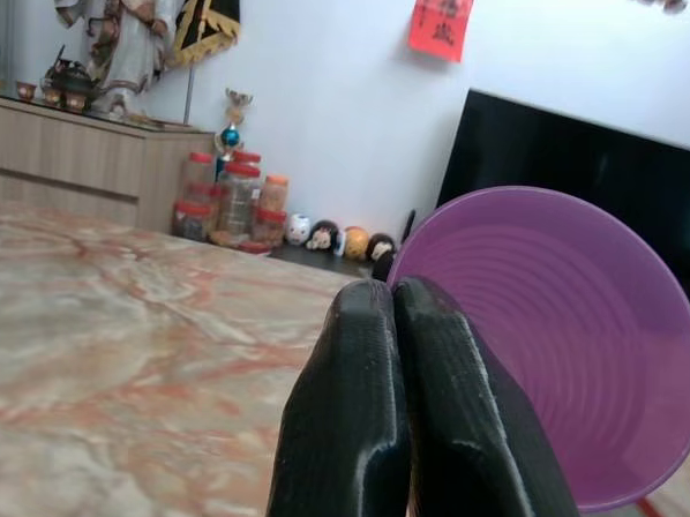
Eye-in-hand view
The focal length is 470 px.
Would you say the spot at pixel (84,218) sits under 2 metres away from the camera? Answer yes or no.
yes
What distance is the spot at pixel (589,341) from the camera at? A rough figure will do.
Depth: 0.14 metres.
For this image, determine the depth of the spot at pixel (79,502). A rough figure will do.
The spot at pixel (79,502) sits about 0.29 metres away.
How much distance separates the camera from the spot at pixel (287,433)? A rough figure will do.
Looks like 0.06 metres.
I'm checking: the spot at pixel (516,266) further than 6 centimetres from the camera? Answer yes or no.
yes
